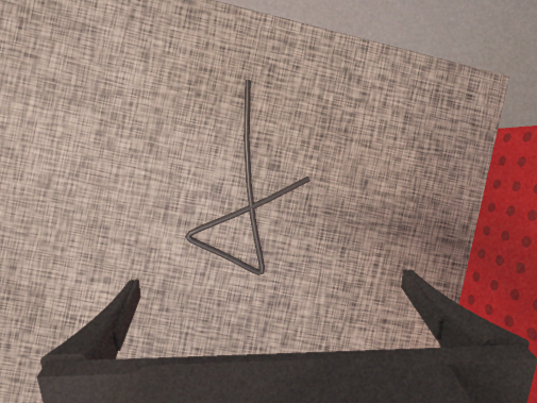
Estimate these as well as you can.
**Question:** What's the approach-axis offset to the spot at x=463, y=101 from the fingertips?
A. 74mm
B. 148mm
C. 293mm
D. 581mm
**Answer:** C. 293mm

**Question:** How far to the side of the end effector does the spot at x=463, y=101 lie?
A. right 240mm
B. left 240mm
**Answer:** A. right 240mm

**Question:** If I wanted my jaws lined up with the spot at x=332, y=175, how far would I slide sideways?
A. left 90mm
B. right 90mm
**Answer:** B. right 90mm

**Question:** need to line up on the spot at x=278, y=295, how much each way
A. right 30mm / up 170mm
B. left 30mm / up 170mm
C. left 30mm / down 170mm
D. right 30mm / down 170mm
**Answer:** D. right 30mm / down 170mm

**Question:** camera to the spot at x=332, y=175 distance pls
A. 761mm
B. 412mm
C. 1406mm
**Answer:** B. 412mm

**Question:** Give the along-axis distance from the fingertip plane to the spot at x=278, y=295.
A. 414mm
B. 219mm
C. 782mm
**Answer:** B. 219mm

